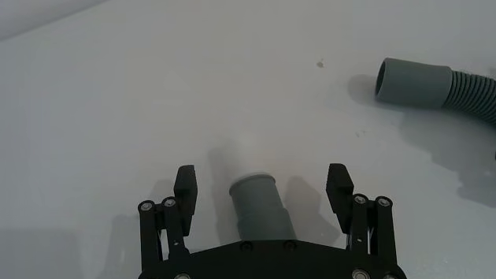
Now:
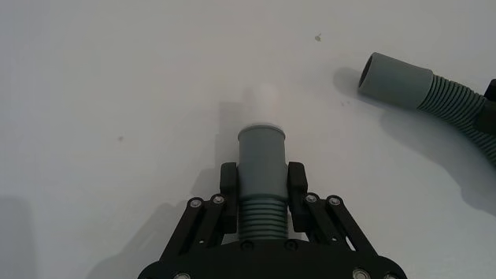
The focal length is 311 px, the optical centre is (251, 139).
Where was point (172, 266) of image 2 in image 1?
on the gripper
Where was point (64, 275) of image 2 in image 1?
out of view
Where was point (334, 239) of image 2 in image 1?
on the gripper
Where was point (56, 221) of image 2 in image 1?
out of view
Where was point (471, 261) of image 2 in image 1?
out of view
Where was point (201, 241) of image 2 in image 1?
on the gripper
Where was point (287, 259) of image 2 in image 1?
on the gripper
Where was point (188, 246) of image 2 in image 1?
on the gripper
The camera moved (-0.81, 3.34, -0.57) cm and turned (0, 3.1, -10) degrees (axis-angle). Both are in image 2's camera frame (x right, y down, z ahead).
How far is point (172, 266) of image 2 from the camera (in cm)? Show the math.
Match in image 1: it moves with the camera, so can't triangulate
Depth ≈ 10.1 cm
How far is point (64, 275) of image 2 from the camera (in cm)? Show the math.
Match in image 1: out of view, so can't triangulate
Depth ≈ 11.7 cm
